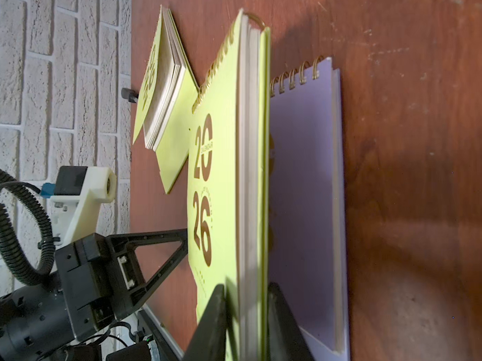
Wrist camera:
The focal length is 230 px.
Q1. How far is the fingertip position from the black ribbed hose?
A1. Approx. 8.2 inches.

